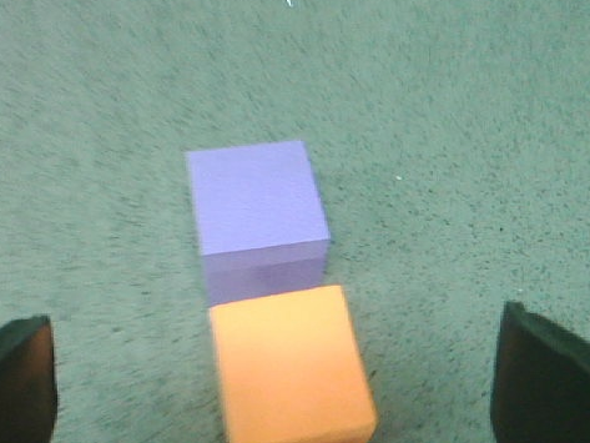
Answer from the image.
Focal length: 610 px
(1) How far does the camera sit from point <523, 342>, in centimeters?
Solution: The camera is 9.2 centimeters from point <523, 342>.
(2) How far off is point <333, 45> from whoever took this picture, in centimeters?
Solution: Looks like 44.4 centimeters.
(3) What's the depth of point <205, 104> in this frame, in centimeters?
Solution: The depth is 40.4 centimeters.
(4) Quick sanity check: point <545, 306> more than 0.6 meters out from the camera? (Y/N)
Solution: N
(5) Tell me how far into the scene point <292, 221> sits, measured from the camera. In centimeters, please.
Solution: Close to 28.8 centimeters.
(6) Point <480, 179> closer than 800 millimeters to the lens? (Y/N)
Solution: Y
